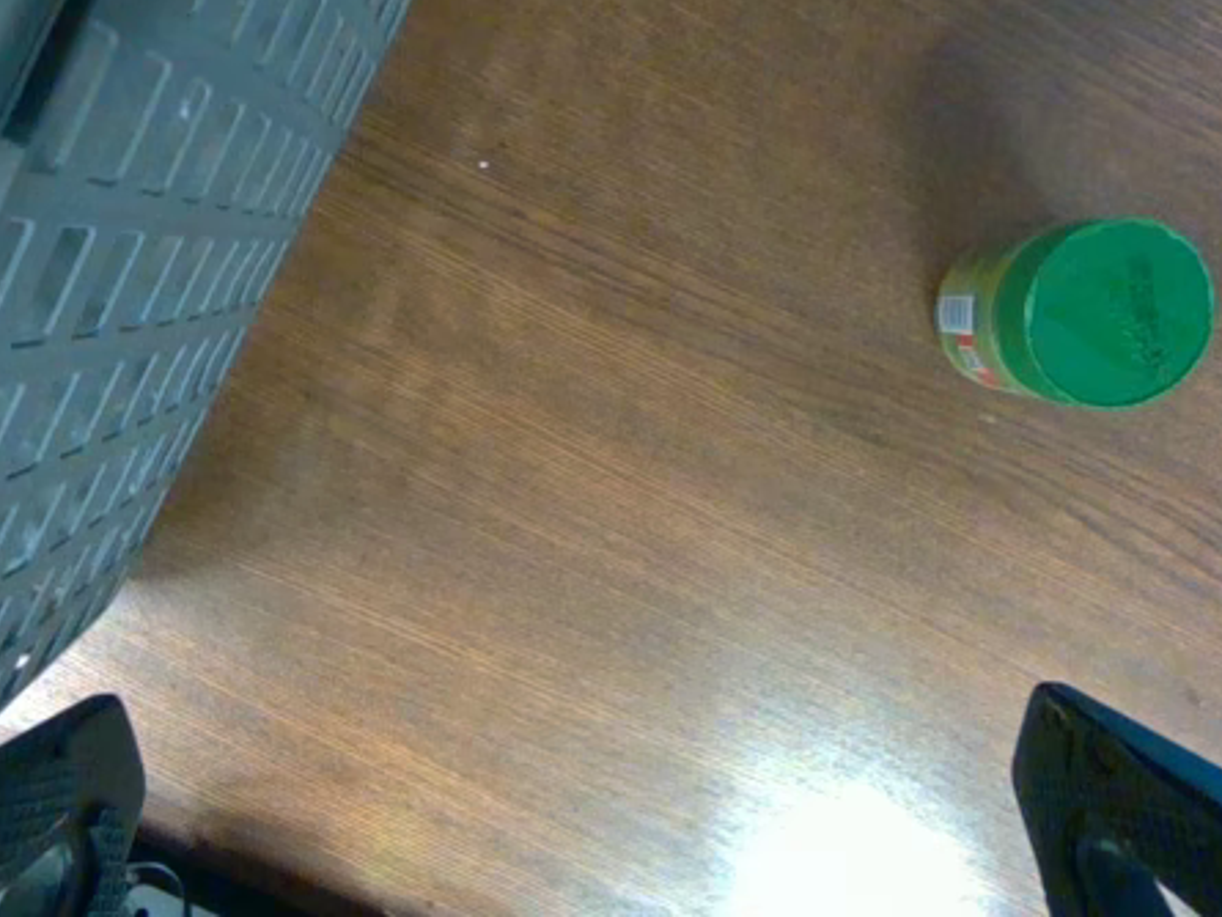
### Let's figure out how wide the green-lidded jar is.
~62 mm

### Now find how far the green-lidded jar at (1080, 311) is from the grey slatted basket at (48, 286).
~305 mm

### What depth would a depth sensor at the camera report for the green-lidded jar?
~304 mm

